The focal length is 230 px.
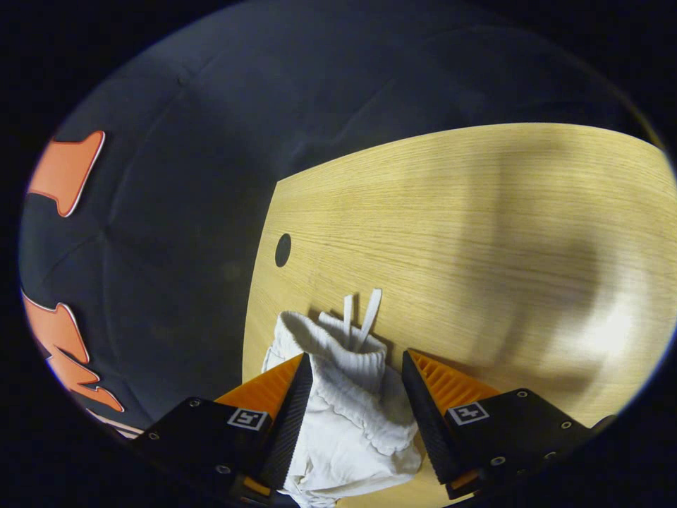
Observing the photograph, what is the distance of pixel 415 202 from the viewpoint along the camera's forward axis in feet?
0.540

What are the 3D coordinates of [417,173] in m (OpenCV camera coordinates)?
(0.065, -0.076, 0.168)

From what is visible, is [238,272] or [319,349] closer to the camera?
[319,349]

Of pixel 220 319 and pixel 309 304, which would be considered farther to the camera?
pixel 220 319

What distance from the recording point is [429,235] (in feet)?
0.485

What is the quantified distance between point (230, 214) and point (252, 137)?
18.3 centimetres

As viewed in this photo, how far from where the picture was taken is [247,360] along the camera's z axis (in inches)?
15.79

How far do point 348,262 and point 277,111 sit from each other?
38.5 centimetres

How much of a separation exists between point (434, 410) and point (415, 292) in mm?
92

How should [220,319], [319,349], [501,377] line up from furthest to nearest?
1. [220,319]
2. [319,349]
3. [501,377]

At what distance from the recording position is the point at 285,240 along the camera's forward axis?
340 mm

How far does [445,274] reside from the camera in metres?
0.131

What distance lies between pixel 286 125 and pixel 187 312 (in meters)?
0.464

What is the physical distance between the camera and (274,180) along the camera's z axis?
45.0cm

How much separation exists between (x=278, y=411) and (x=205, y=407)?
0.107ft

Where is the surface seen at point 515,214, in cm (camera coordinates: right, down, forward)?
(10.3, -2.7, 10.1)

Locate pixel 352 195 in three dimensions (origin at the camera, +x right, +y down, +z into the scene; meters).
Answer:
(0.015, -0.071, 0.231)

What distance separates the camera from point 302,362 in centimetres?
12.8

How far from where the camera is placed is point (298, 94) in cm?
33.5

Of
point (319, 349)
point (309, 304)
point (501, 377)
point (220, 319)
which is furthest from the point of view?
point (220, 319)

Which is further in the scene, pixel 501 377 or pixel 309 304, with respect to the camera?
pixel 309 304

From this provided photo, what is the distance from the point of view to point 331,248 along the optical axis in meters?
0.237

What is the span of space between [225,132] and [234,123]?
29mm
